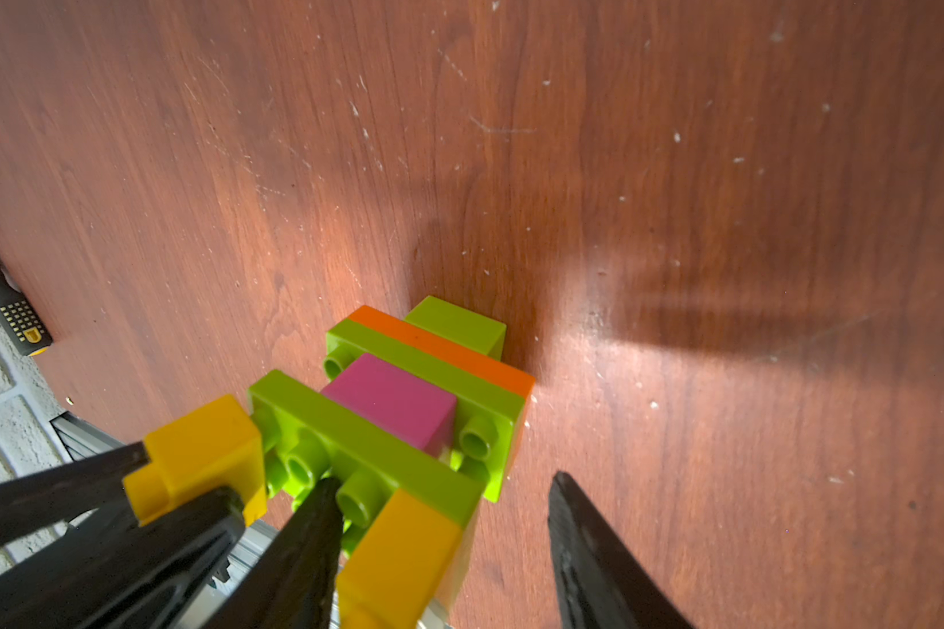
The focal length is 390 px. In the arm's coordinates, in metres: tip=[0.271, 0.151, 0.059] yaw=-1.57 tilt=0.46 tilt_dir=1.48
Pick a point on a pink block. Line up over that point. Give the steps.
Pink block: pixel (385, 393)
Spot straight below the gripper: (472, 459)
Gap right in the image ≈ -0.021 m
Gap up in the image ≈ 0.019 m
Image right, in the arm's axes = (cos(yaw), sin(yaw)) = (cos(-1.57), sin(-1.57)) = (0.001, -1.000)
Image up, in the arm's axes = (-sin(yaw), cos(yaw)) = (1.000, 0.001)
Move = gap right * image right + gap up * image up = -0.021 * (0.001, -1.000) + 0.019 * (1.000, 0.001) = (0.019, 0.021) m
New position = tip + move = (0.271, 0.151) + (0.019, 0.021) = (0.290, 0.172) m
Distance to move = sqrt(0.019^2 + 0.021^2) = 0.028 m
Lined up before the move (within 0.02 m)? 0.028 >= 0.02, so no
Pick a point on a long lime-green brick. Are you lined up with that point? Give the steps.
Long lime-green brick: pixel (290, 405)
Spot straight below the gripper: (472, 459)
Gap right in the image ≈ -0.038 m
Gap up in the image ≈ 0.021 m
Image right, in the arm's axes = (cos(yaw), sin(yaw)) = (cos(-1.57), sin(-1.57)) = (0.001, -1.000)
Image up, in the arm's axes = (-sin(yaw), cos(yaw)) = (1.000, 0.001)
Move = gap right * image right + gap up * image up = -0.038 * (0.001, -1.000) + 0.021 * (1.000, 0.001) = (0.021, 0.038) m
New position = tip + move = (0.271, 0.151) + (0.021, 0.038) = (0.292, 0.189) m
Distance to move = sqrt(0.021^2 + 0.038^2) = 0.043 m
Lined up (within 0.02 m)? 0.043 >= 0.02, so no
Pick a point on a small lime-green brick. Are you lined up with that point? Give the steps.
Small lime-green brick: pixel (439, 317)
Spot straight below the gripper: (472, 459)
Gap right in the image ≈ -0.026 m
Gap up in the image ≈ 0.019 m
Image right, in the arm's axes = (cos(yaw), sin(yaw)) = (cos(-1.57), sin(-1.57)) = (0.001, -1.000)
Image up, in the arm's axes = (-sin(yaw), cos(yaw)) = (1.000, 0.001)
Move = gap right * image right + gap up * image up = -0.026 * (0.001, -1.000) + 0.019 * (1.000, 0.001) = (0.019, 0.026) m
New position = tip + move = (0.271, 0.151) + (0.019, 0.026) = (0.290, 0.177) m
Distance to move = sqrt(0.019^2 + 0.026^2) = 0.032 m
Lined up (within 0.02 m)? 0.032 >= 0.02, so no
